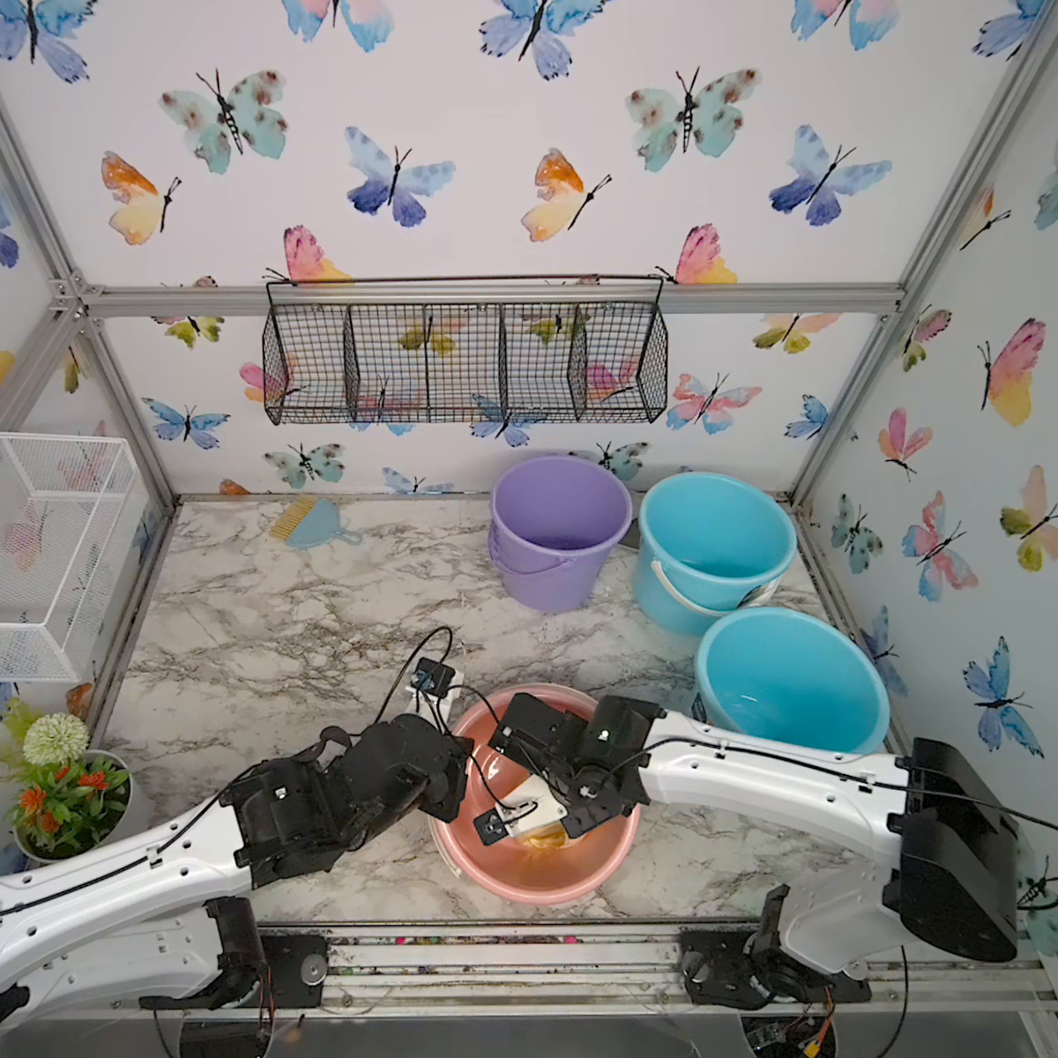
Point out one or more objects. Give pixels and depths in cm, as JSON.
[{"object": "purple plastic bucket", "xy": [552, 547], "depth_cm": 92.8}, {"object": "aluminium base rail", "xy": [545, 969], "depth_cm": 76.8}, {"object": "artificial flower pot plant", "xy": [70, 789], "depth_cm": 71.8}]
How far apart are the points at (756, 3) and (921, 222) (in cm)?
38.2
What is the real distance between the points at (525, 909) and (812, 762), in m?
0.46
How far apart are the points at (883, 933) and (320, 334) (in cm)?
93.9
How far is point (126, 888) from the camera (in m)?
0.45
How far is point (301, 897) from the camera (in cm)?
81.3
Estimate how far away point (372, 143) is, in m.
0.82
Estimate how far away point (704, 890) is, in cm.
81.4
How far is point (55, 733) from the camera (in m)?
0.76
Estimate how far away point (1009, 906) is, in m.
0.44
